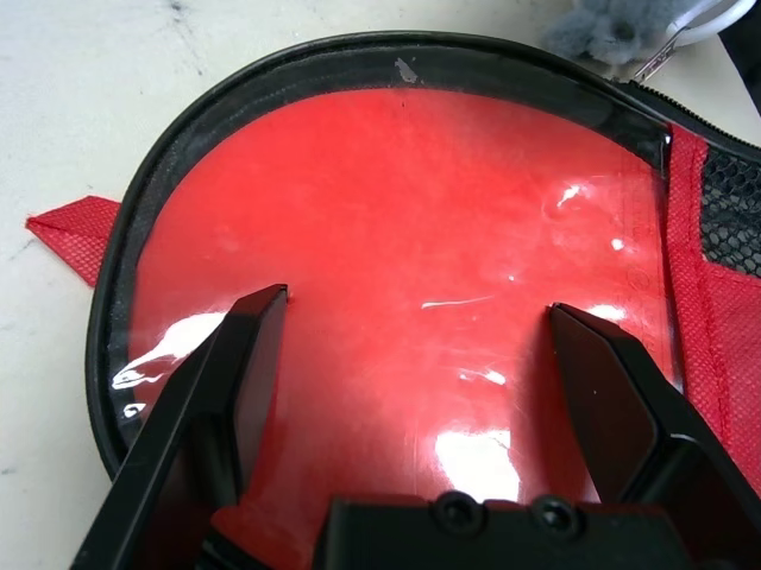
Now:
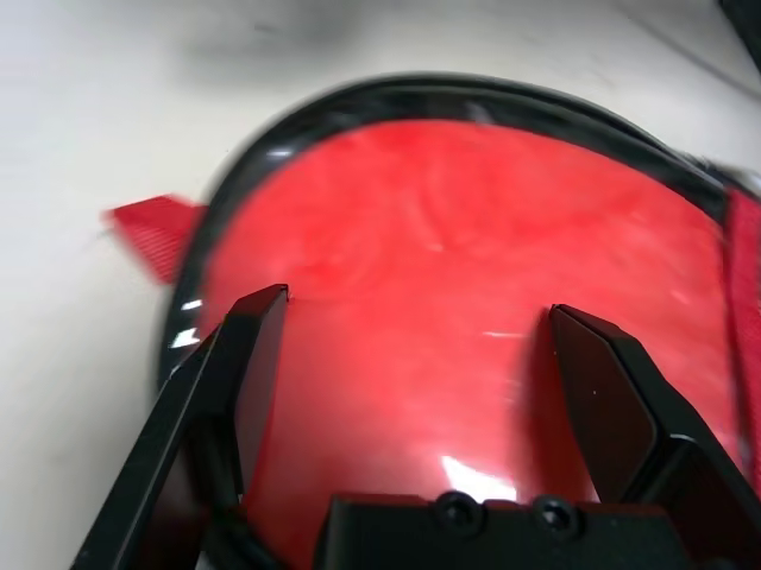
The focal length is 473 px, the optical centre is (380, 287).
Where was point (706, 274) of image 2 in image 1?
[645, 223]
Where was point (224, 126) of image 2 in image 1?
[146, 114]
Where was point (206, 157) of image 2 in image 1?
[130, 149]
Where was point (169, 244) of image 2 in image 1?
[98, 245]
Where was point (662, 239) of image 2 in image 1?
[600, 190]
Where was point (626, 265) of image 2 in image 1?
[563, 221]
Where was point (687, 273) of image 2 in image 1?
[626, 224]
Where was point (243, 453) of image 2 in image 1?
on the gripper
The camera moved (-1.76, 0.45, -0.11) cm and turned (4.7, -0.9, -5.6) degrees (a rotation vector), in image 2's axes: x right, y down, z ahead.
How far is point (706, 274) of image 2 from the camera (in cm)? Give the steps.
Match in image 1: (645, 223)
Lens distortion: small
With the camera's turn undone = (645, 223) rotated by (-4.7, 0.9, 5.6) degrees = (656, 288)
Parallax in x = 656 - 706 = -50 px
Pixels from centre = 656 - 380 = 276 px
Depth = (focal length · move right - pixels from centre · move ahead) / parallax = (473 · (-1.76) - 276 · (-0.11)) / (-50) = (-832.48 - (-30.36)) / (-50) = -802.12 / (-50) = 16.0 cm
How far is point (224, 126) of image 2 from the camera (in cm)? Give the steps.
Match in image 1: (146, 114)
Lens distortion: small
With the camera's turn undone = (146, 114) rotated by (-4.7, 0.9, 5.6) degrees = (177, 137)
Parallax in x = 177 - 224 = -47 px
Pixels from centre = 177 - 380 = -203 px
Depth = (focal length · move right - pixels from centre · move ahead) / parallax = (473 · (-1.76) - (-203) · (-0.11)) / (-47) = (-832.48 - 22.33) / (-47) = -854.81 / (-47) = 18.2 cm
